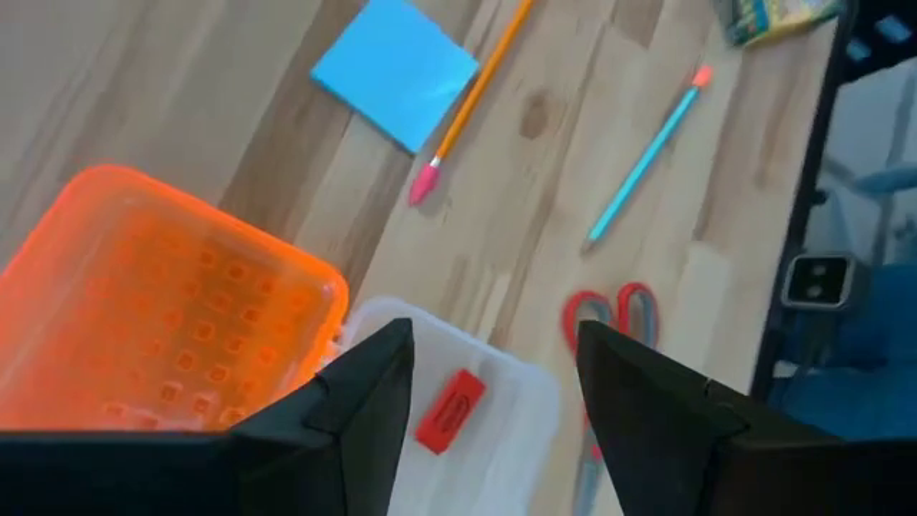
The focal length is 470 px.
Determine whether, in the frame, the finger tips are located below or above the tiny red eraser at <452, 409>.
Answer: The finger tips appear above the tiny red eraser at <452, 409> in the frame.
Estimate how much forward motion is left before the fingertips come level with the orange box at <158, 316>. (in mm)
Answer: The orange box at <158, 316> is 117 millimeters ahead.
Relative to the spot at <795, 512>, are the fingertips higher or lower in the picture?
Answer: The fingertips are higher in the picture.
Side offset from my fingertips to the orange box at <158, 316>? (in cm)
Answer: My estimate is 16.7 centimeters left.
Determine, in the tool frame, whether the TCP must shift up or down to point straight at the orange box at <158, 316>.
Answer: For pointing at the orange box at <158, 316>, the required vertical shift in the gripper's frame is down.
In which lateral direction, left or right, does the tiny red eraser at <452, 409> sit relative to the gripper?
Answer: Confirmed: left.
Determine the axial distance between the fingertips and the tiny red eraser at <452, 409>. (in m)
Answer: 0.134 meters ahead.
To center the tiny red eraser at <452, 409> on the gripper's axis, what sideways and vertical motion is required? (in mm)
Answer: Move the gripper 16 millimeters left and 122 millimeters down.
